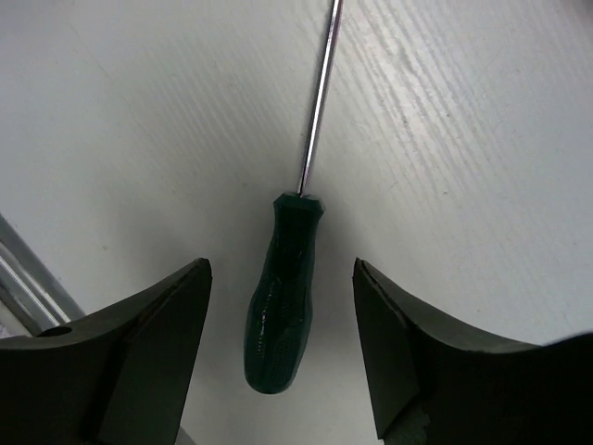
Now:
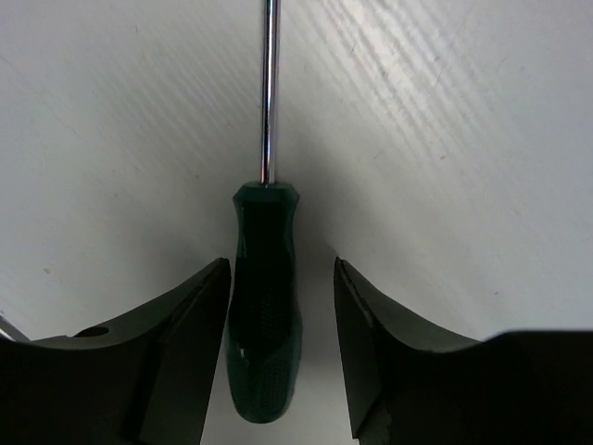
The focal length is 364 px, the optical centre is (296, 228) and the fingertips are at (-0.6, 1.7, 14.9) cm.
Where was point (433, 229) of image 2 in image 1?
[431, 250]
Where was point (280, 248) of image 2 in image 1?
[306, 249]
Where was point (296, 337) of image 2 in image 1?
[307, 324]
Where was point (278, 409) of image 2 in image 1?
[284, 382]
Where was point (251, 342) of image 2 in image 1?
[270, 322]
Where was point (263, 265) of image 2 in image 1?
[291, 260]
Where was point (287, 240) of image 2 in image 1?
[311, 242]
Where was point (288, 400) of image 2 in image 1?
[293, 374]
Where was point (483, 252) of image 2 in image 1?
[470, 274]
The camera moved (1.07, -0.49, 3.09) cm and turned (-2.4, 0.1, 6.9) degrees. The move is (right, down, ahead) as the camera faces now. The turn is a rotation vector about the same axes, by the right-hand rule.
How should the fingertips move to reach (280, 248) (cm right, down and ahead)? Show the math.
In image 1: (306, 249)
Lens distortion: small
With the camera's turn undone = (306, 249) rotated by (2.4, -0.1, -6.9) degrees = (307, 232)
Disparity in x = 307 - 280 = 27 px
Pixels from centre = 307 - 296 = 11 px
Depth = (focal length * move right - pixels from centre * move ahead) / disparity = (364 * 1.07 - 11 * 3.09) / 27 = (389.48 - 33.99) / 27 = 355.49 / 27 = 13.2 cm
Right of the camera = (x - centre x) * depth / focal length = (280 - 296) * 13.2 / 364 = -0.6 cm
Down from the camera = (y - centre y) * depth / focal length = (248 - 228) * 13.2 / 364 = 0.7 cm
Offset = (right, down, depth) - fingertips = (-0.6, 0.7, 13.2) - (-0.6, 1.7, 14.9) = (0.0, -1.0, -1.7) cm
Would closing now pinch that exact spot? no
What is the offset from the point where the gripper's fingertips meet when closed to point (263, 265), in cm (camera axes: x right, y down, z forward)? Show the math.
In image 1: (291, 260)
Lens distortion: small
With the camera's turn undone = (291, 260) rotated by (2.4, -0.1, -6.9) degrees = (293, 245)
Disparity in x = 293 - 263 = 30 px
Pixels from centre = 293 - 296 = -3 px
Depth = (focal length * move right - pixels from centre * move ahead) / disparity = (364 * 1.07 - (-3) * 3.09) / 30 = (389.48 - (-9.27)) / 30 = 398.75 / 30 = 13.3 cm
Right of the camera = (x - centre x) * depth / focal length = (263 - 296) * 13.3 / 364 = -1.2 cm
Down from the camera = (y - centre y) * depth / focal length = (265 - 228) * 13.3 / 364 = 1.4 cm
Offset = (right, down, depth) - fingertips = (-1.2, 1.4, 13.3) - (-0.6, 1.7, 14.9) = (-0.6, -0.3, -1.6) cm
Would closing now pinch that exact spot? maybe
